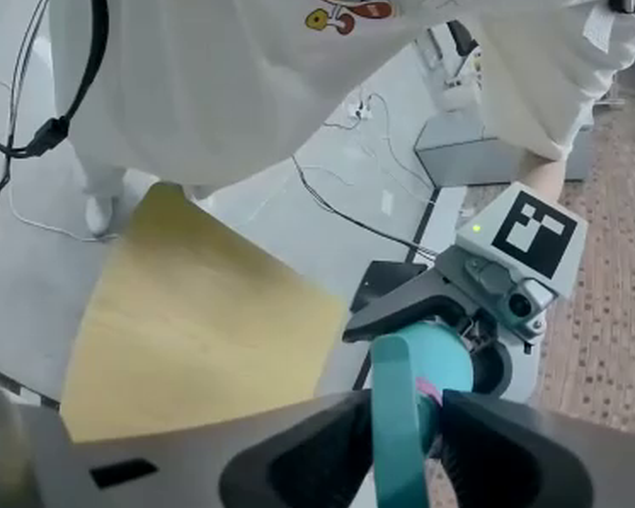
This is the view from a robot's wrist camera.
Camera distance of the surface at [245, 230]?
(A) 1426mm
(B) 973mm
(A) 1426mm
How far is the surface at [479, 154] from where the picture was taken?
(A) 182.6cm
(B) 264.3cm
(A) 182.6cm
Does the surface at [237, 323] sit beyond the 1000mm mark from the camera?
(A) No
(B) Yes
(A) No
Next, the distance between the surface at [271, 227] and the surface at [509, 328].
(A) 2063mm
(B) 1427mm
(B) 1427mm
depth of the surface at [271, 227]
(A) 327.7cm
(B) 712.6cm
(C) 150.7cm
(C) 150.7cm
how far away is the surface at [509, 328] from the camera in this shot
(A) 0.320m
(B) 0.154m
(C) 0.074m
(B) 0.154m
